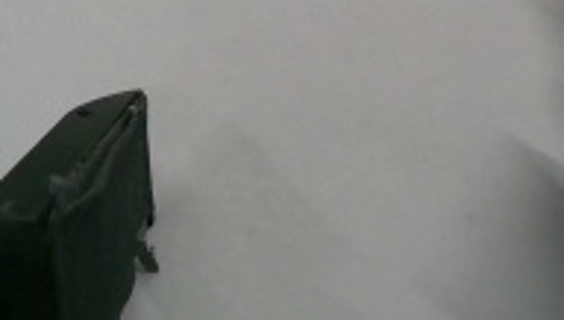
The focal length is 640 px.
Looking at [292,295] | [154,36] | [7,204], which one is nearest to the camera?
[7,204]

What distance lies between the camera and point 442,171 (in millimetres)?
112

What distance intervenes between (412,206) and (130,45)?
0.06 m

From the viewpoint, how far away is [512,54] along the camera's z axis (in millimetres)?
121

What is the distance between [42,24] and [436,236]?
86 millimetres

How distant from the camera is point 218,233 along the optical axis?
0.11 metres

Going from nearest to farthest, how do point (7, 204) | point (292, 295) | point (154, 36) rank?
point (7, 204) < point (292, 295) < point (154, 36)

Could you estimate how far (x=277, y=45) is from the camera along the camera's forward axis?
12.3 cm

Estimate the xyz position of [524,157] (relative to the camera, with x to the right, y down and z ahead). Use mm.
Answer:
(43, -1, 112)

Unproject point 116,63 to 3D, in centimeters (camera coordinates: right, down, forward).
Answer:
(-3.2, -1.9, 12.3)

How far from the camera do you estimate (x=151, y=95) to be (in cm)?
12.0

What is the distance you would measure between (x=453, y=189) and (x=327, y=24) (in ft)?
0.13

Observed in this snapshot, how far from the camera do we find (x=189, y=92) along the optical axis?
12.0 centimetres

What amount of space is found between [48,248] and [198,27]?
0.235 feet

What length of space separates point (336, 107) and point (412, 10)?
27 mm

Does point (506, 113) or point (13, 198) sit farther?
point (506, 113)

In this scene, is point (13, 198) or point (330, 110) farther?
point (330, 110)

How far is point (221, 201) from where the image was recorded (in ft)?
0.36

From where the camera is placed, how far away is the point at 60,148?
76 millimetres

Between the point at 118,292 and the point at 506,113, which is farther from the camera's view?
the point at 506,113

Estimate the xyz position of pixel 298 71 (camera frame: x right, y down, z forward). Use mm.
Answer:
(3, -17, 121)

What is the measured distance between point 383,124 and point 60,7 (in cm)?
6.9

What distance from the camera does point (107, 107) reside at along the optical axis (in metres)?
0.09
